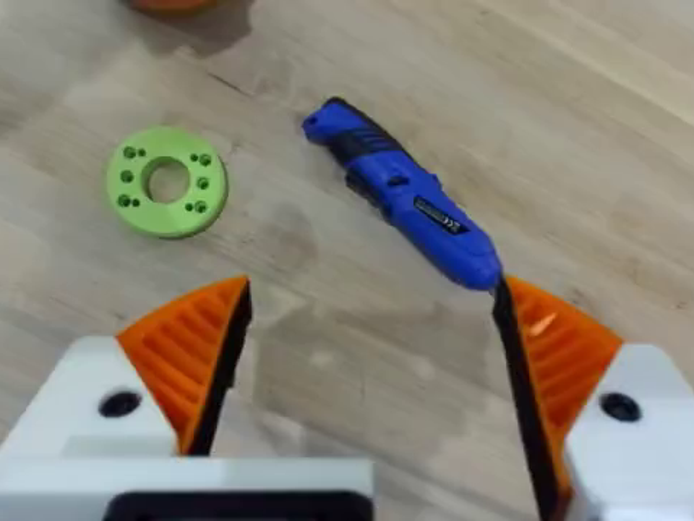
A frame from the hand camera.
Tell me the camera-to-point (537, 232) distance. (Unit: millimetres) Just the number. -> 472
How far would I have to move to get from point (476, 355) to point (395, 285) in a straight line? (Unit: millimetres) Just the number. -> 92
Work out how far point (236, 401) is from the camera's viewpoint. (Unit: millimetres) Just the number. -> 426
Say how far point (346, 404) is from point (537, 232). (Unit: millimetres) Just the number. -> 227
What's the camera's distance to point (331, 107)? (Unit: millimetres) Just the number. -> 423
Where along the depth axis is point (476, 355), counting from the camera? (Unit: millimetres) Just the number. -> 454
